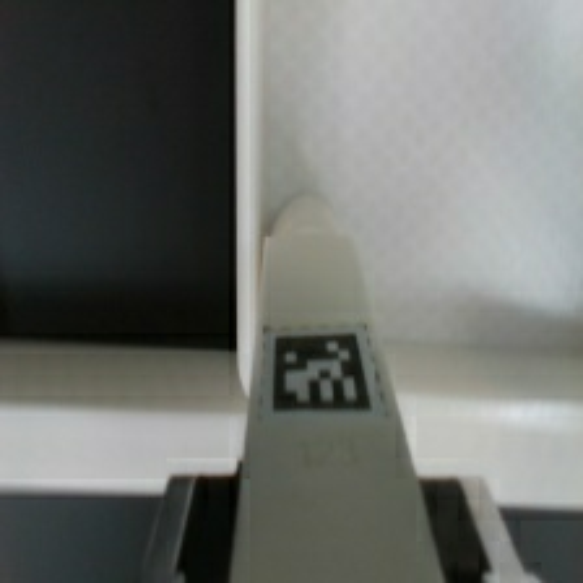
How far into the scene is the point at (40, 186), counting from the camera?

0.167 m

Tell me the distance from the viewpoint to the point at (277, 173).

0.164 m

Which one is closer up, the point at (560, 441) or the point at (279, 292)?

the point at (279, 292)

Distance between the point at (277, 173) and the point at (553, 461) please

0.126 m

Does the point at (128, 347) appear closer to the camera than the point at (342, 79) in this picture? Answer yes or no.

no

